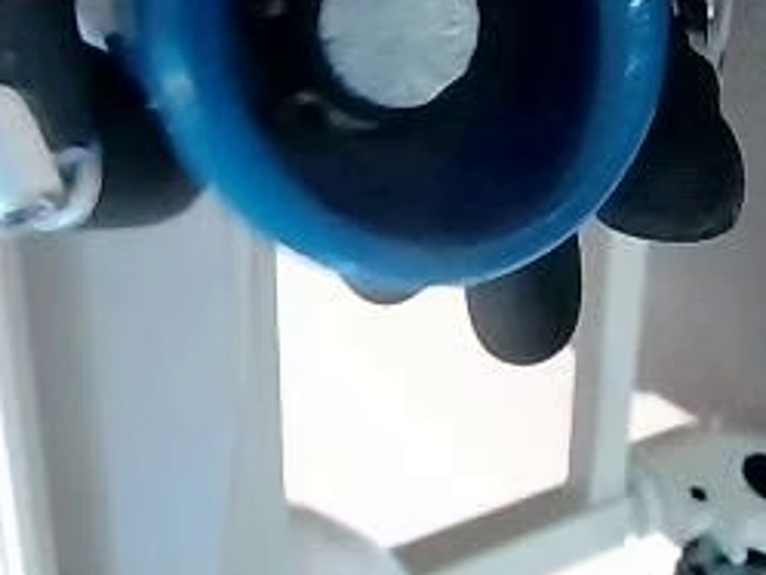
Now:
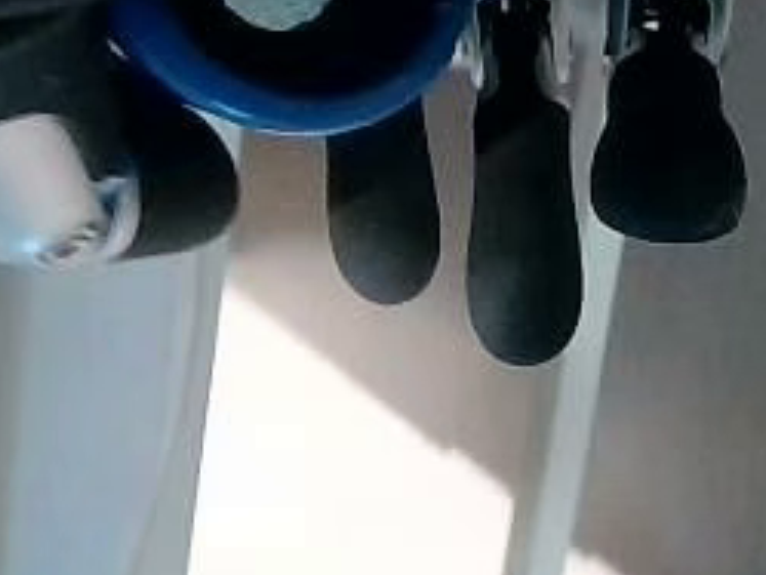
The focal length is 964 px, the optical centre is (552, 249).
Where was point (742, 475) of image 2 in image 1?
out of view
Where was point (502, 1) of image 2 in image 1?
moved
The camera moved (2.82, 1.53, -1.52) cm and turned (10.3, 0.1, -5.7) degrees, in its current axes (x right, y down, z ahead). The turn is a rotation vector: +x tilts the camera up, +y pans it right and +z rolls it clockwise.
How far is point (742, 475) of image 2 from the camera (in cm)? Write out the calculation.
Match in image 1: out of view, so can't triangulate
Depth ~ 68.8 cm
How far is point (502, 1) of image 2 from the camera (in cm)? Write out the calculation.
Match in image 1: it moved, so can't triangulate
Depth ~ 13.4 cm
